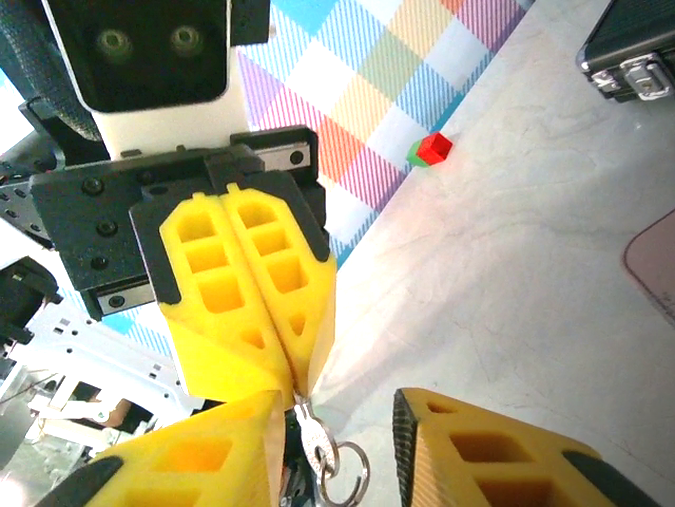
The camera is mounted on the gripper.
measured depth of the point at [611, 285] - 29.2 cm.
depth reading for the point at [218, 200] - 12.8 cm.
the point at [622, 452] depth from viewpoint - 23.4 cm.
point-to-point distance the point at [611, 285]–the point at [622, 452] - 11.3 cm.
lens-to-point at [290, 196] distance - 13.3 cm.
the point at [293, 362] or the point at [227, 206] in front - The point at [293, 362].
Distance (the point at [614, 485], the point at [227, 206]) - 11.0 cm.
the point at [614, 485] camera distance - 5.6 cm.
